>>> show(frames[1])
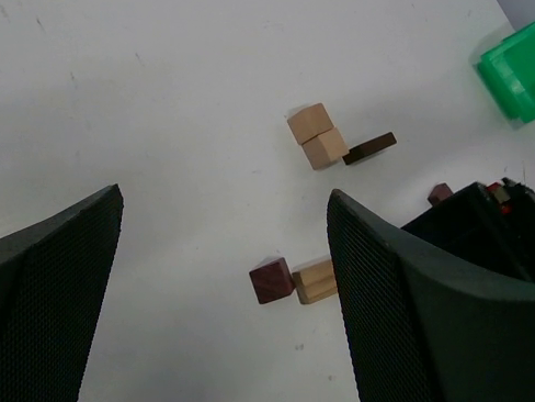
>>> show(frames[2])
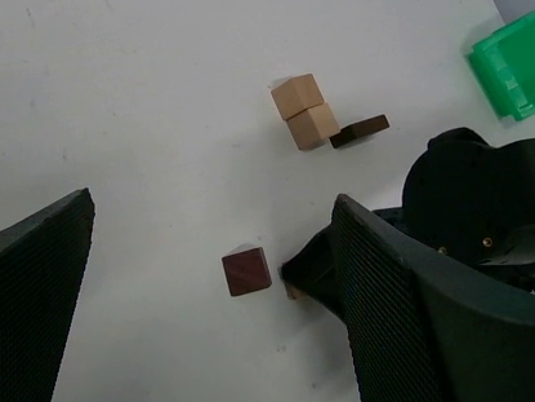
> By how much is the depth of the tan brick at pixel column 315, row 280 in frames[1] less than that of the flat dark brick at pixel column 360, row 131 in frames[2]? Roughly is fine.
3 inches
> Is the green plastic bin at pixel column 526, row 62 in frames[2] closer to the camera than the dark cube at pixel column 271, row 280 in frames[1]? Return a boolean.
false
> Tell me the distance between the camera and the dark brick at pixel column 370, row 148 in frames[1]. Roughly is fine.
about 18 inches
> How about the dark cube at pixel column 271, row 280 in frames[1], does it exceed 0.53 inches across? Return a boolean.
true
